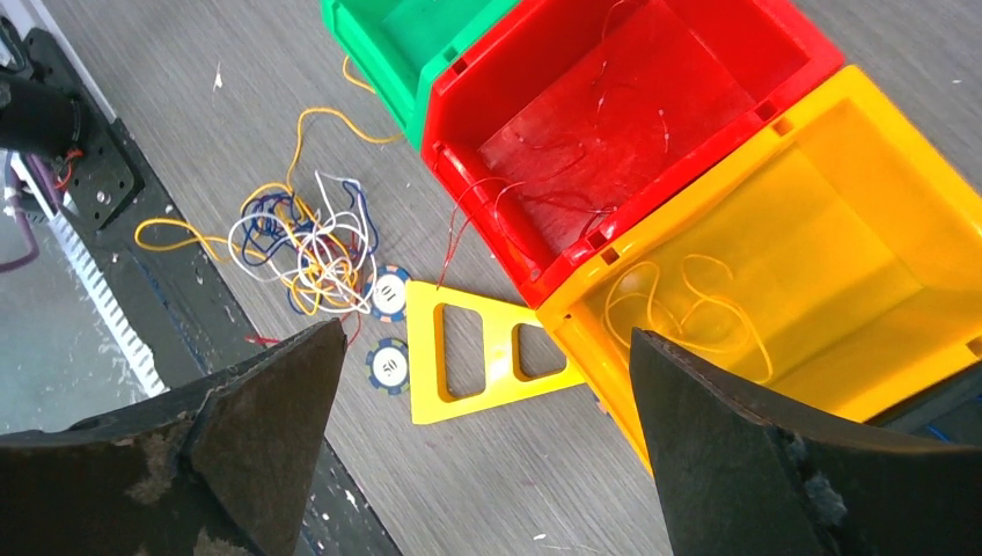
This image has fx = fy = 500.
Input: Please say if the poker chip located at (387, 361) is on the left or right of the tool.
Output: Left, as far as I can tell.
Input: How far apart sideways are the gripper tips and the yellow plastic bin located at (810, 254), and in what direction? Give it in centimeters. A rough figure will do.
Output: From here, 18 cm right.
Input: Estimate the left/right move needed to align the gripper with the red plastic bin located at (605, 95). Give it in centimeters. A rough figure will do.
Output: Best guess: 7 cm right.
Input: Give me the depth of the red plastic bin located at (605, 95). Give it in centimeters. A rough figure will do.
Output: Around 30 cm.
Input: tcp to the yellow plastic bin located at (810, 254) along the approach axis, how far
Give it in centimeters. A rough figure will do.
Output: 10 cm more.
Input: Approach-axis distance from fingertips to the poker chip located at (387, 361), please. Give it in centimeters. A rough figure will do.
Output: About 10 cm, forward only.
